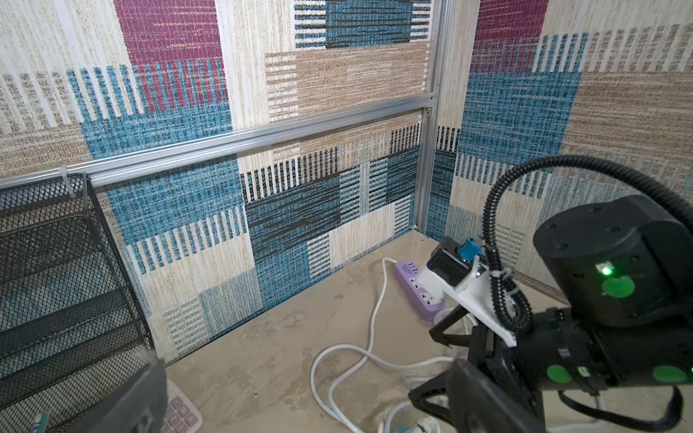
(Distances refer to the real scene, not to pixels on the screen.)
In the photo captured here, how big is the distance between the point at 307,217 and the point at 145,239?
1.089 ft

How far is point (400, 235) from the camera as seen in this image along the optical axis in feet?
3.161

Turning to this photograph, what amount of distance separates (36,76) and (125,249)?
0.238 m

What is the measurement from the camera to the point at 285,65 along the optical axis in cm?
50.4

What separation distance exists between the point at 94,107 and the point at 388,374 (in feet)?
1.960

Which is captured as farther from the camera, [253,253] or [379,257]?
[379,257]

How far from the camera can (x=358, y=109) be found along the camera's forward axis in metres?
0.643

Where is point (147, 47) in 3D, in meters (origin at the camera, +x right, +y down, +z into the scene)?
(-0.269, -0.215, 0.350)

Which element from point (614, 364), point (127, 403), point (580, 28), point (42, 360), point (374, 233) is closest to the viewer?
point (127, 403)

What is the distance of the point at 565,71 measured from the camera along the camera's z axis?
2.004 feet

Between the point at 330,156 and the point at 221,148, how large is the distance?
273mm

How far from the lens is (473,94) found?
0.748 meters

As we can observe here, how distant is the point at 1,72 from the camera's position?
263mm

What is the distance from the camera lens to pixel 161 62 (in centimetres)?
36.7

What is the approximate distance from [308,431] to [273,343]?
0.568 ft

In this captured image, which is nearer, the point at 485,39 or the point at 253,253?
the point at 253,253

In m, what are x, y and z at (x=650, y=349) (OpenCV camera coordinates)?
(0.198, 0.082, 0.222)

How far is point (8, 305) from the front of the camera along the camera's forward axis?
1.031ft

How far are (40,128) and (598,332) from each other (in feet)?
1.914

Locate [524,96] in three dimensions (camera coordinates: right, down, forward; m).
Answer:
(0.376, -0.244, 0.670)

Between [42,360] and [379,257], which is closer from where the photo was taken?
[42,360]

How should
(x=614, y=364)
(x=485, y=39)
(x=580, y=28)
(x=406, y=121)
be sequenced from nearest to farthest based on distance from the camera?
(x=614, y=364) → (x=580, y=28) → (x=485, y=39) → (x=406, y=121)

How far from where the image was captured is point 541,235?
0.809 feet
